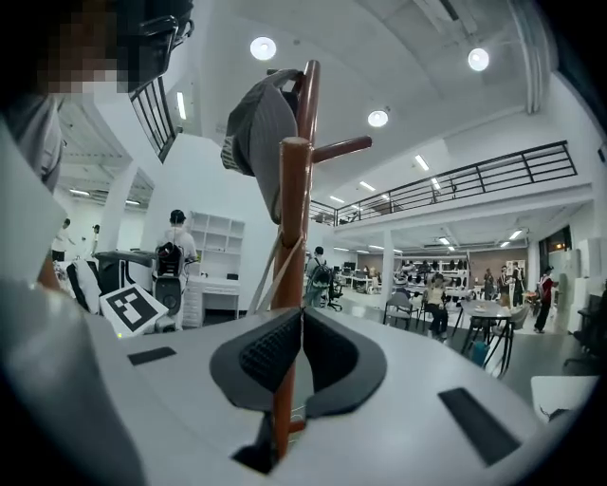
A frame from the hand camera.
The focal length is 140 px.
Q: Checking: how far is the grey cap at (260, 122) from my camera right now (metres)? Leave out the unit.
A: 0.11
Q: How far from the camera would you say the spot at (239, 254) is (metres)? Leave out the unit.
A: 2.55
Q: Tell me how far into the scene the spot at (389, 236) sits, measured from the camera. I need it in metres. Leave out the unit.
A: 3.72
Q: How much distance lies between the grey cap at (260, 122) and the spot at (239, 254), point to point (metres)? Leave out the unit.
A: 2.73
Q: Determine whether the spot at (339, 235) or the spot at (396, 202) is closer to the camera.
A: spot at (396, 202)
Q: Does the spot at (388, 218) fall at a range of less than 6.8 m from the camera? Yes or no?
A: Yes
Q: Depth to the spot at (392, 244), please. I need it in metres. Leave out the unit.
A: 3.64
